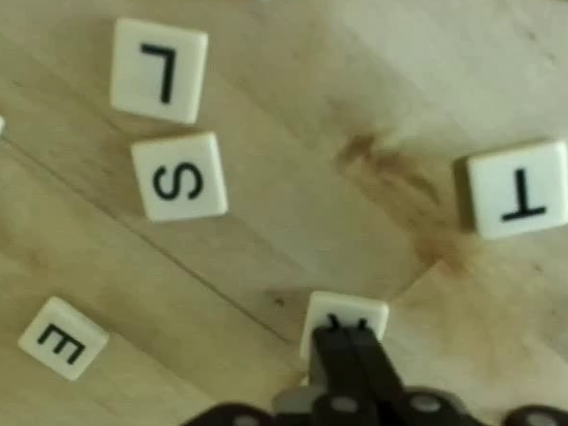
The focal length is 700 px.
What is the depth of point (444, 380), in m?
0.178
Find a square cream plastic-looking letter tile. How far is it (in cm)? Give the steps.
Location: (66, 337)
Endpoints: (36, 319), (92, 361)
Apparent size = √((92 - 36)² + (361 - 319)²) = 70 px
Physical size ≈ 1.8 cm
Depth = focal length × physical size / apparent size = 700 × 1.8 / 70 = 18.0 cm
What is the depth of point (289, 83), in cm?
14.6
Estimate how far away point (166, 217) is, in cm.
16.1
